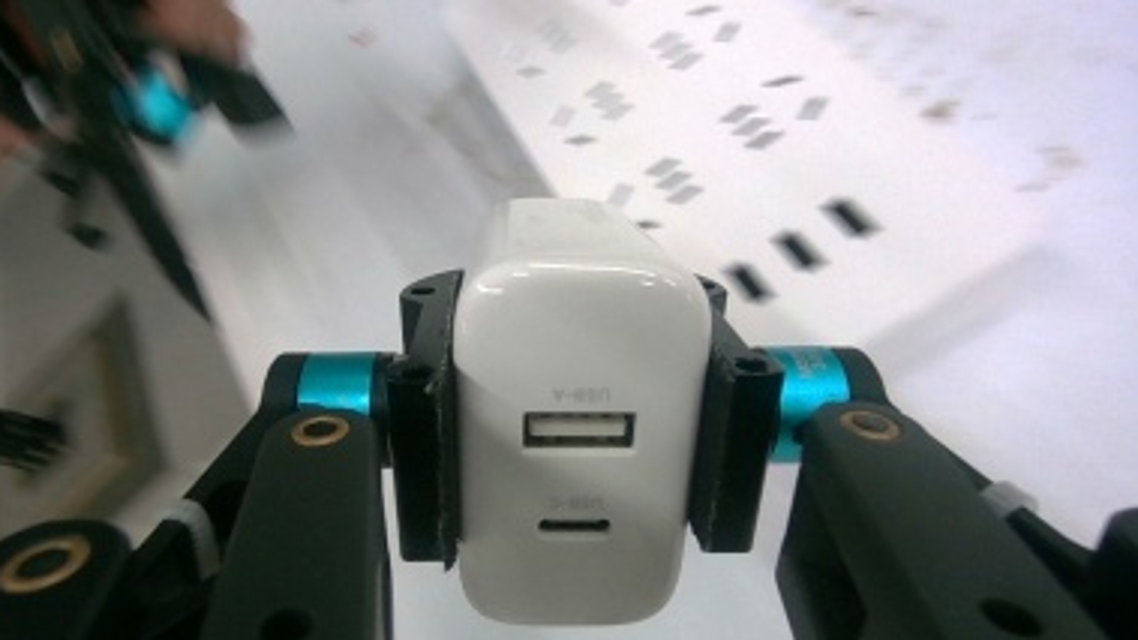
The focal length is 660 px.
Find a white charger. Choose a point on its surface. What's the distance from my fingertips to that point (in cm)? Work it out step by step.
Where the fingertips would meet: pixel (555, 398), depth ≈ 11.2 cm
White charger: pixel (581, 332), depth ≈ 8.2 cm
Ahead = object depth - fingertip depth = 8.2 - 11.2 = -3.0 cm
Right of the fingertips ≈ 0.1 cm
Down from the fingertips ≈ -1.0 cm
Total distance = sqrt(ahead^2 + right^2 + down^2) = sqrt((-3.0)^2 + 0.1^2 + (-1.0)^2) = 3.2 cm
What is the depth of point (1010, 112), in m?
0.178
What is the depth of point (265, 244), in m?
0.319
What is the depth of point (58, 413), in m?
1.739
